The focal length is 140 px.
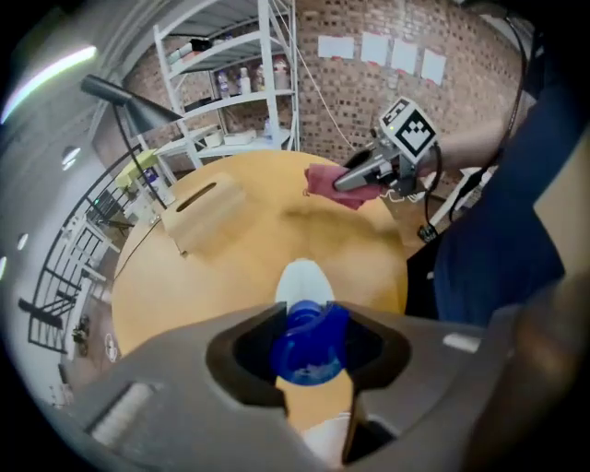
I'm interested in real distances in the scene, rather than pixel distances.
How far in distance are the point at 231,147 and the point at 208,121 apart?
33.51 inches

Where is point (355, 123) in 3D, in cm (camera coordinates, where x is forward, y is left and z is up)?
(107.3, -52.3, 106.1)

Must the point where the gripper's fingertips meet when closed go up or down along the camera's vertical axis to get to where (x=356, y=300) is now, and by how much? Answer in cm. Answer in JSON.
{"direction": "down", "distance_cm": 7.1}

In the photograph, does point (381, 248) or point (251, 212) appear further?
point (251, 212)

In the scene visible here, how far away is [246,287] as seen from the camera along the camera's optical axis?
25.6cm

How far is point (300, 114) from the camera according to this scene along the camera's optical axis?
3.692 feet

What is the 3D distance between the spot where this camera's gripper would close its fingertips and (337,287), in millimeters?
164

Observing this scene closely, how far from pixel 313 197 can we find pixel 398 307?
34.1 centimetres

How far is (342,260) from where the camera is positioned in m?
0.28

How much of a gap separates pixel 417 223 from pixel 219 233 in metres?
1.68

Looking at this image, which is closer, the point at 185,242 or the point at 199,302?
the point at 199,302

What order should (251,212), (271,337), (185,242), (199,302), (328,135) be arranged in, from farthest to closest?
(328,135) → (251,212) → (185,242) → (199,302) → (271,337)

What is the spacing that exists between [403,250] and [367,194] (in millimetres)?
169

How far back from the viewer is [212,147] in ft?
3.51

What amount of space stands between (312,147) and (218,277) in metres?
1.57

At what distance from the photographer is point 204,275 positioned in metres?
0.27

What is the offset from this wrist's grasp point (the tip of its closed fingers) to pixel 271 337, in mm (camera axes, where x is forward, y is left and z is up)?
(-24, 29, -22)

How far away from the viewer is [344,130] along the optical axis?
3.814 ft

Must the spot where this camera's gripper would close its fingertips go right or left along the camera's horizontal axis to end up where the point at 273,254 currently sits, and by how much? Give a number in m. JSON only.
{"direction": "left", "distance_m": 0.067}

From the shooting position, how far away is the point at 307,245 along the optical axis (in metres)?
0.31

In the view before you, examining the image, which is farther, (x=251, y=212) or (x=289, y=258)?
(x=251, y=212)

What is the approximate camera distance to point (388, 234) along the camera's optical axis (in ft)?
1.03

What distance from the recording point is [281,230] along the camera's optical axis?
1.087 feet

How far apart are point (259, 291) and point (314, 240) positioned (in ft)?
0.53

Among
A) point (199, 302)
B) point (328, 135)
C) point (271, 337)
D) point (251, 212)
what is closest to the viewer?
point (271, 337)

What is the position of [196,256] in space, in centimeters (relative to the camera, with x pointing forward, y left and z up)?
(29.5, 25.7, -5.7)

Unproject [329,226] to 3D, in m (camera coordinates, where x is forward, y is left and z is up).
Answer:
(0.334, -0.071, 0.018)
